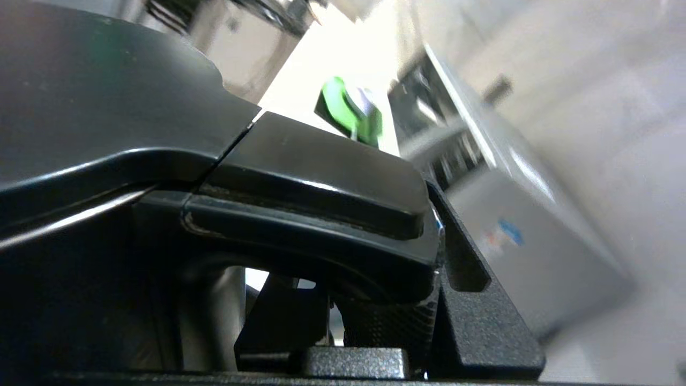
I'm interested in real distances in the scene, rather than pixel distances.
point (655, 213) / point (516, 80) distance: 60.9cm
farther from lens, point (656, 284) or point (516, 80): point (516, 80)
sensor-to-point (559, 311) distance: 51.8cm
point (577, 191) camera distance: 66.1cm
